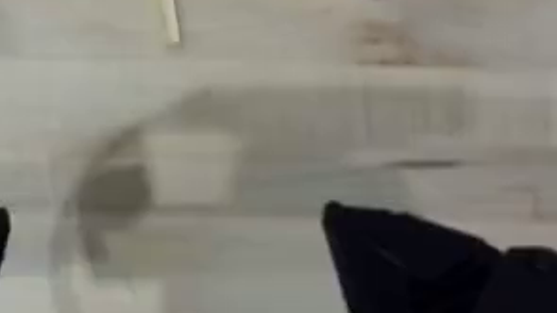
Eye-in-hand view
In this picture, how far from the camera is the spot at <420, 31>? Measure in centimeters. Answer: 43.4
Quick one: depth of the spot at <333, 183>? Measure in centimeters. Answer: 42.5
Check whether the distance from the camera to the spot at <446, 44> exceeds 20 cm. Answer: yes
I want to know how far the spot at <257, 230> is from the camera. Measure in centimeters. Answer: 41.6
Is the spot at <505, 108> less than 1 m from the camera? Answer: yes
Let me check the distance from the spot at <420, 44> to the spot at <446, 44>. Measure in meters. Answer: 0.016
